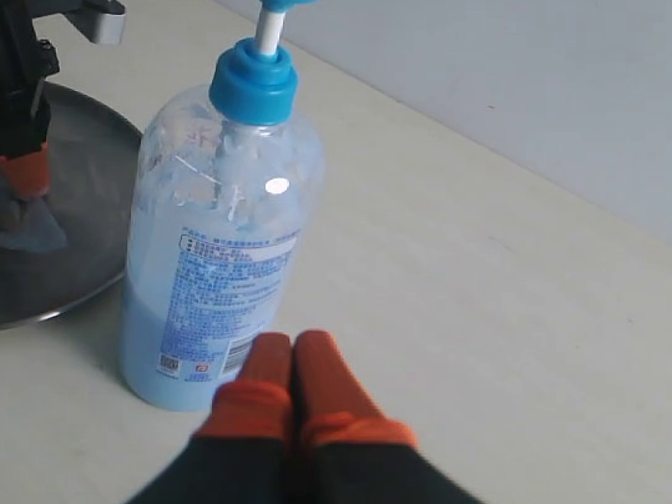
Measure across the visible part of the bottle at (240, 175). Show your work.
Real span ≈ 8.0 cm
Edge pixels: (143, 141), (313, 201)
Span in the image = √((313 - 143)² + (201 - 141)²) = 180 px
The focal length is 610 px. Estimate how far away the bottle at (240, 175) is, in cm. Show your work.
Depth = focal length × real span / span in the image = 610 × 8.0 / 180 = 27.1 cm
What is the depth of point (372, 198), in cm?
54.6
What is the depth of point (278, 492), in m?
0.07
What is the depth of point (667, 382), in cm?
47.2
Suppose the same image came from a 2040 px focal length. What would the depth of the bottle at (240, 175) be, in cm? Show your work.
Depth = focal length × real span / span in the image = 2040 × 8.0 / 180 = 90.7 cm
